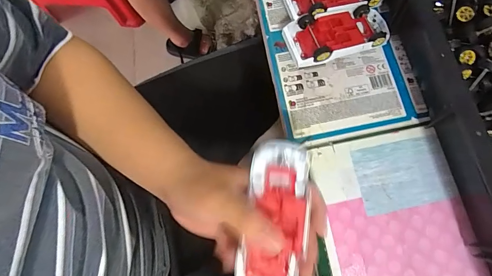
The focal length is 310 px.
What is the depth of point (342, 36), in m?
0.36
